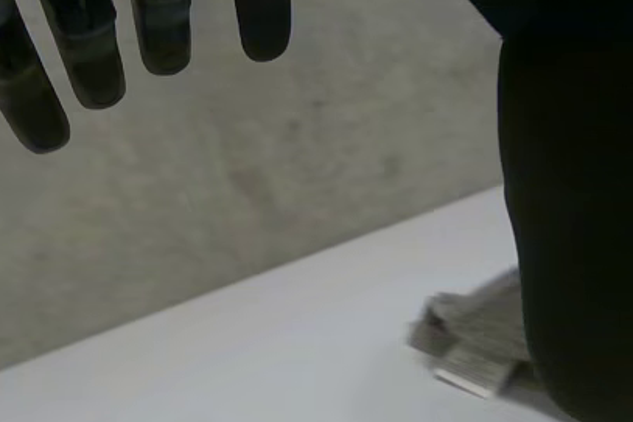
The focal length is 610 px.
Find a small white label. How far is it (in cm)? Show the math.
Location: (479, 372)
Opposite edges: (441, 358), (505, 382)
Size in the image = √((505 − 441)² + (382 − 358)²) = 68 px
Actual size ≈ 4.8 cm
Distance from the camera = focal length × actual size / size in the image = 610 × 4.8 / 68 = 43.1 cm
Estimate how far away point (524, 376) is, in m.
0.41
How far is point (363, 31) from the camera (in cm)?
70.5
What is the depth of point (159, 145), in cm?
65.0
